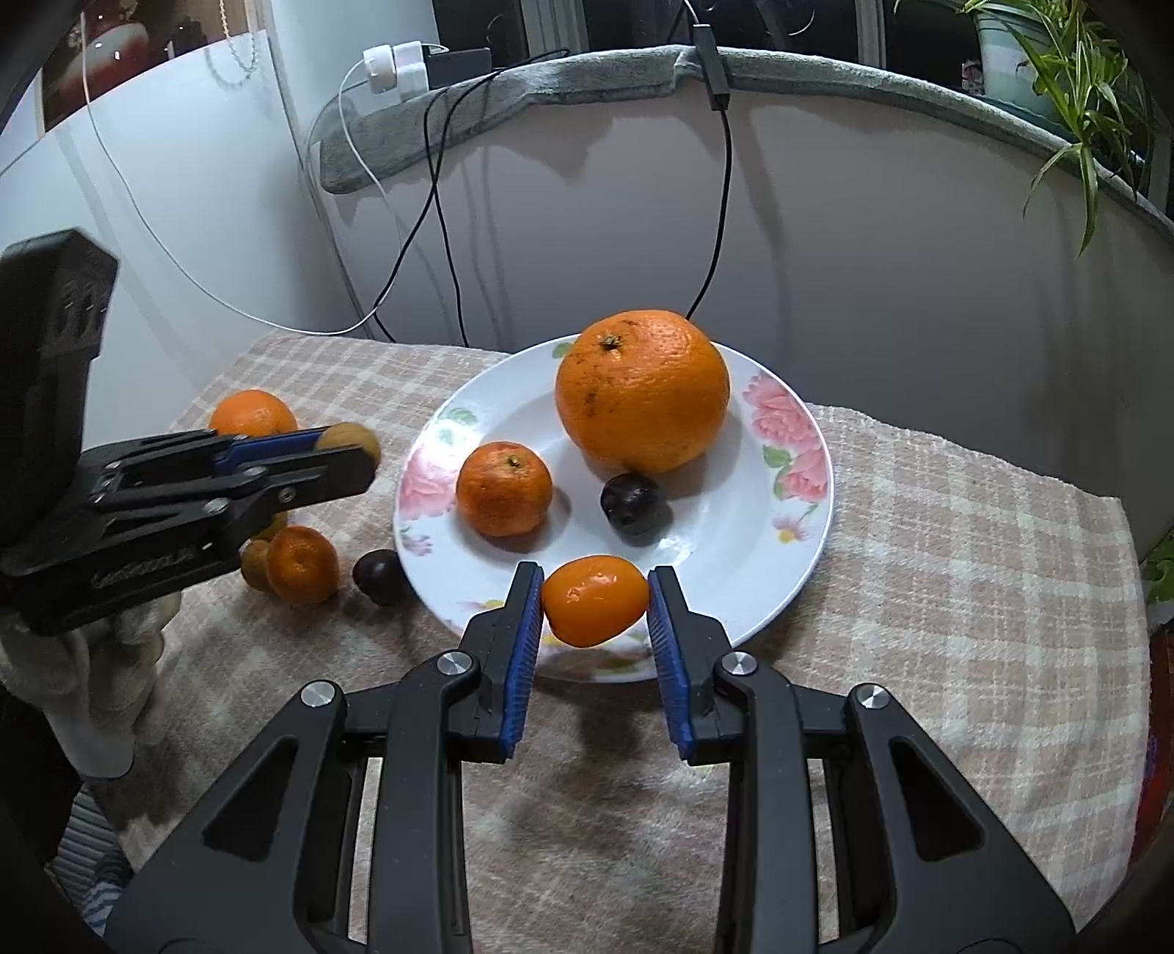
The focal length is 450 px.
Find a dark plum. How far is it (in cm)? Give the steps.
Position in the image: (632, 500)
Edges: (619, 475), (647, 532)
Apparent size = √((647 − 619)² + (532 − 475)²) = 64 px
True size ≈ 2.5 cm
Depth = focal length × true size ÷ apparent size = 450 × 2.5 ÷ 64 = 17.6 cm
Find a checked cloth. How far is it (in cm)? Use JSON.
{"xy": [952, 586], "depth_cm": 14.3}
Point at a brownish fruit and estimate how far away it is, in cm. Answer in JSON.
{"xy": [256, 563], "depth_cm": 17.3}
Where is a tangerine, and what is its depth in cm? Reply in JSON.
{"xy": [301, 563], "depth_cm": 16.4}
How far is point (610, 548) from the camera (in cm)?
17.8
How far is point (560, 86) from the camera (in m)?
0.247
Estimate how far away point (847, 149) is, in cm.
21.5
